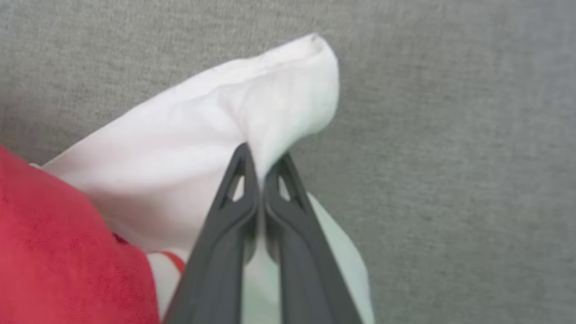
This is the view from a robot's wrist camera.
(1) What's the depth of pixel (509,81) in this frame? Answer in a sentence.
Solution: Its depth is about 152 millimeters.
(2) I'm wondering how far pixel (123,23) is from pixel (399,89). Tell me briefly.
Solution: Approximately 122 millimeters.
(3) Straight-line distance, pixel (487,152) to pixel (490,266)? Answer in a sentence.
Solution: They're about 44 millimeters apart.
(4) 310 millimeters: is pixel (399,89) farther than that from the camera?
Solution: no
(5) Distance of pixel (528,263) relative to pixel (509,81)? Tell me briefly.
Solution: About 71 millimeters apart.
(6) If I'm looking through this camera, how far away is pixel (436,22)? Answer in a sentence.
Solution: I'd say 152 millimeters.
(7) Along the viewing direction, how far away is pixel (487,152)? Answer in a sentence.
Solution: It's 150 millimeters away.
